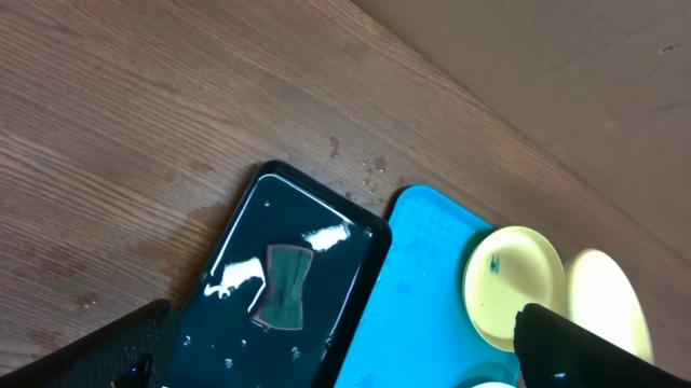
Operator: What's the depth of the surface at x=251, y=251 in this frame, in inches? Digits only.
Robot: 15.8
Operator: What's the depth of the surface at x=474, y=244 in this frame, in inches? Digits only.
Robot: 21.3
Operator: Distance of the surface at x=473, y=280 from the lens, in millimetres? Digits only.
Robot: 519
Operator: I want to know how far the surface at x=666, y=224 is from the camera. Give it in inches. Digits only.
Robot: 27.8
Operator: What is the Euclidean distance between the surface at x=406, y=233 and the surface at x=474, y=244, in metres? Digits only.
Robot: 0.126
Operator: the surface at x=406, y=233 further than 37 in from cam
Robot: No
